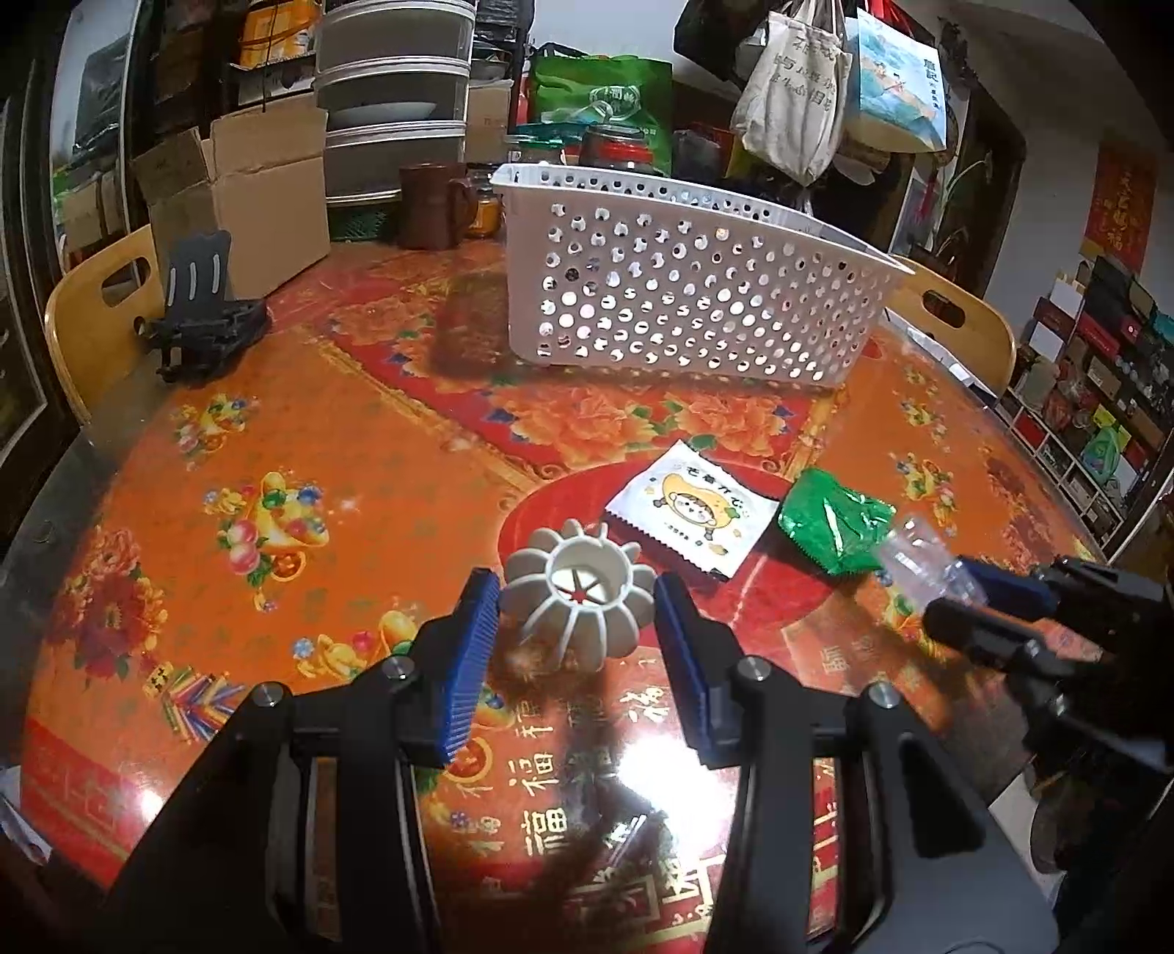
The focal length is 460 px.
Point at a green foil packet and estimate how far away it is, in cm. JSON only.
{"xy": [837, 522], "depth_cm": 19.7}
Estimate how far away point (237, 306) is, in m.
0.291
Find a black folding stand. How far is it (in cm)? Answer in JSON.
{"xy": [206, 316], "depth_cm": 23.5}
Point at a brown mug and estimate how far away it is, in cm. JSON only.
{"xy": [434, 202], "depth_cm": 46.5}
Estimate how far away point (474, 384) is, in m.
0.276
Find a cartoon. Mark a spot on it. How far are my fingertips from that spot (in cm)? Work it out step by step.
Where the fingertips would meet: pixel (572, 586), depth: about 13.1 cm
Cartoon: pixel (694, 511), depth: about 19.7 cm
Forward = object depth - fingertip depth = 19.7 - 13.1 = 6.6 cm
Right of the fingertips: about 5.4 cm
Down from the fingertips: about -1.6 cm
Total distance = sqrt(forward^2 + right^2 + down^2) = sqrt(6.6^2 + 5.4^2 + (-1.6)^2) = 8.7 cm
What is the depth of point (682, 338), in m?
0.272
